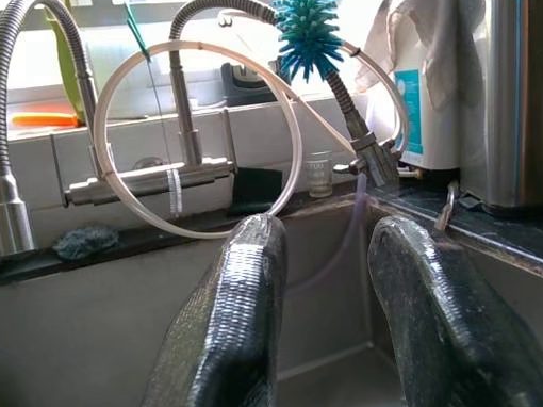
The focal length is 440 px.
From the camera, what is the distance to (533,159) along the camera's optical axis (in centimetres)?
38.8

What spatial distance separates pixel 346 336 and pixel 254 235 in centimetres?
54.6

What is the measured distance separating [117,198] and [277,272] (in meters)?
0.426

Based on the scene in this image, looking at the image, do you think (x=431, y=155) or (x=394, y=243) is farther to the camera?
(x=431, y=155)

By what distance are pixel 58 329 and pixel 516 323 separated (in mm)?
499

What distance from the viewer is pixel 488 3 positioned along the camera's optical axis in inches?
14.85

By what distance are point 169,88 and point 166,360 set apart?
48.6 centimetres

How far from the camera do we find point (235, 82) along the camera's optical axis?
577 millimetres

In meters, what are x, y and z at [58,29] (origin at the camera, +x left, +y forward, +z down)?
(0.219, 0.449, -0.179)

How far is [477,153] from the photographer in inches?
16.86

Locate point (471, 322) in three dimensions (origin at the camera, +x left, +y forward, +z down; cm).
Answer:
(-2.9, 5.9, 1.7)

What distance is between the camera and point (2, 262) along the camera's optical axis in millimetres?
464

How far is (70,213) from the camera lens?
1.580ft

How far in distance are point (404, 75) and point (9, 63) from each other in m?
0.402

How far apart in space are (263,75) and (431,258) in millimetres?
448

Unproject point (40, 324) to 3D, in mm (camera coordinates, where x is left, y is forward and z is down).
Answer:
(239, 462, 126)

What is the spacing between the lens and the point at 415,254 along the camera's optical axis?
76mm

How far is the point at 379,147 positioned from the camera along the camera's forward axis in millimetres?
407

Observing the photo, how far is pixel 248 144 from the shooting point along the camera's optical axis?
54.0 cm

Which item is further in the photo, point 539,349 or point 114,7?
point 114,7

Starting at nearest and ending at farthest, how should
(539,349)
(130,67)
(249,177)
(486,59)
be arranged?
(539,349)
(486,59)
(130,67)
(249,177)

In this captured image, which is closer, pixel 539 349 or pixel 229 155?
pixel 539 349

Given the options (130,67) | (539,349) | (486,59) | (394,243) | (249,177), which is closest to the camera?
(539,349)
